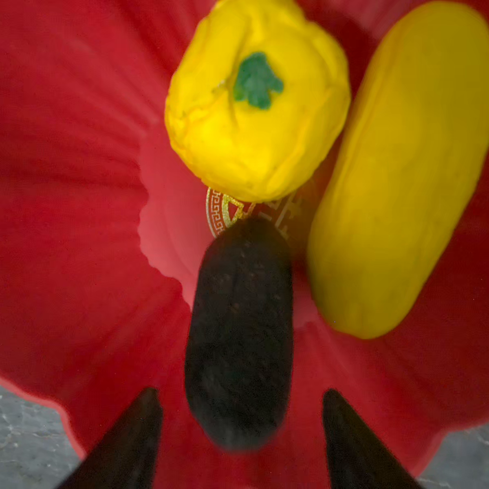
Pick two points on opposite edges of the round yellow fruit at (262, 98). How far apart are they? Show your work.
Physical size: about 5.4 cm
Endpoints: (182, 59), (337, 136)
Apparent size = sqrt((337 - 182)^2 + (136 - 59)^2) = 173 px
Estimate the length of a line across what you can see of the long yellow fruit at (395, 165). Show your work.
Physical size: about 5.1 cm
Endpoints: (341, 147), (472, 192)
Apparent size = sqrt((472 - 341)^2 + (192 - 147)^2) = 139 px
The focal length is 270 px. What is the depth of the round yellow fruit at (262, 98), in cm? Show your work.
Distance from the camera = focal length * physical size / apparent size = 270 * 5.4 / 173 = 8.4 cm
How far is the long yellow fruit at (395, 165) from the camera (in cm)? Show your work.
Distance from the camera = focal length * physical size / apparent size = 270 * 5.1 / 139 = 9.9 cm
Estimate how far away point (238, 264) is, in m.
0.103
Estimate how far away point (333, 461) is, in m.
0.083
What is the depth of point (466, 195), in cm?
9.9
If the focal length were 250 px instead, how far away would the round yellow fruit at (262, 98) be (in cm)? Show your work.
Distance from the camera = focal length * physical size / apparent size = 250 * 5.4 / 173 = 7.8 cm
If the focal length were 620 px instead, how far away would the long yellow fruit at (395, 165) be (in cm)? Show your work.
Distance from the camera = focal length * physical size / apparent size = 620 * 5.1 / 139 = 22.7 cm
